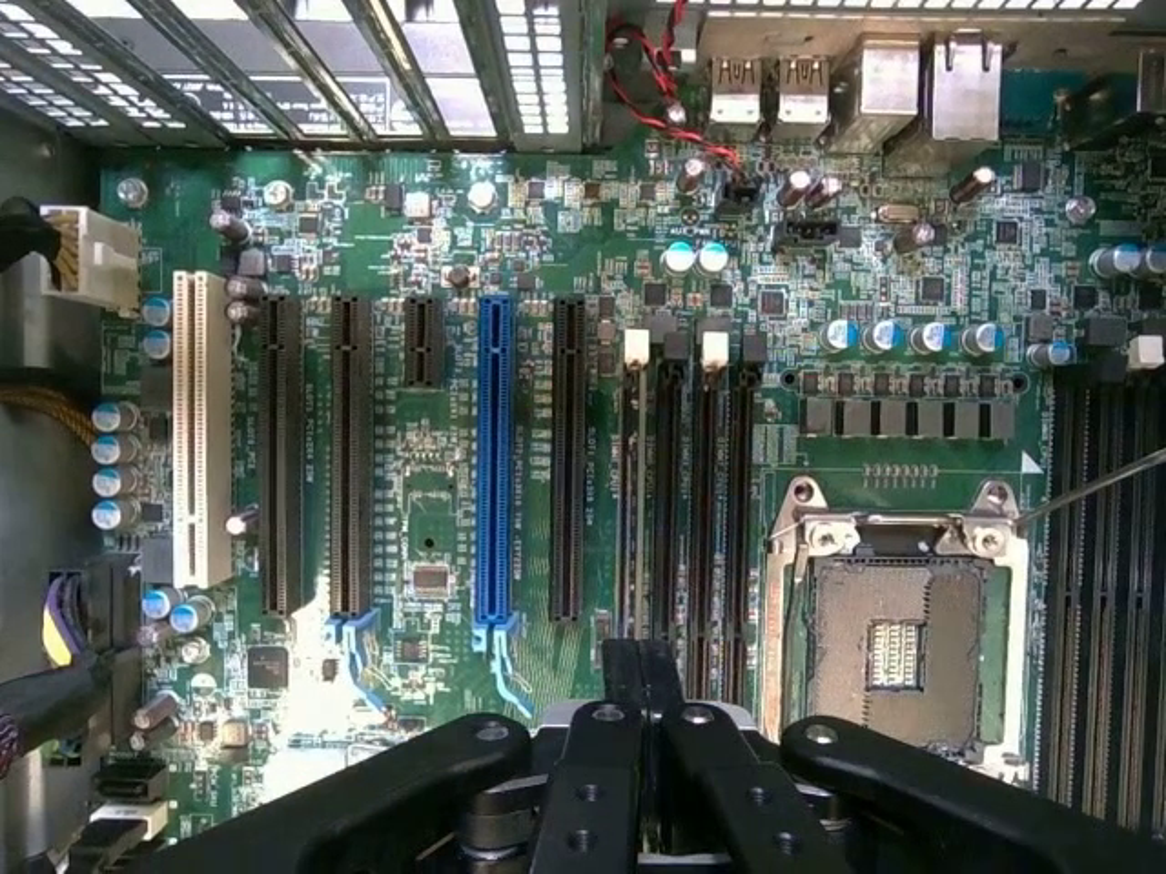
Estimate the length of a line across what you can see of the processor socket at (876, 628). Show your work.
Actual size ~ 7.8 cm
Edges: (761, 626), (1025, 631)
Apparent size = sqrt((1025 - 761)**2 + (631 - 626)**2) = 264 px
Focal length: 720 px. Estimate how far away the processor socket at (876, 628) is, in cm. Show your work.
Depth = focal length * actual size / apparent size = 720 * 7.8 / 264 = 21.3 cm
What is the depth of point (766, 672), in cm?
20.7
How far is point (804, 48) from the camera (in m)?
0.179
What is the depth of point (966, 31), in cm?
17.0
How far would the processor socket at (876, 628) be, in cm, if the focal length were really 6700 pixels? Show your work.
Depth = focal length * actual size / apparent size = 6700 * 7.8 / 264 = 198.0 cm
